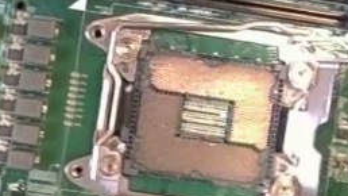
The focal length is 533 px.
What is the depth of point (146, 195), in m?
0.21
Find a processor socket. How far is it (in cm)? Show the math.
Pixel: (202, 115)
Opposite edges: (133, 111), (273, 127)
Apparent size = sqrt((273 - 133)^2 + (127 - 111)^2) = 141 px
Real size ≈ 5.5 cm
Distance from the camera = focal length * real size / apparent size = 533 * 5.5 / 141 = 20.8 cm
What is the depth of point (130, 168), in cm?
20.7
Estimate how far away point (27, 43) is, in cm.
20.7
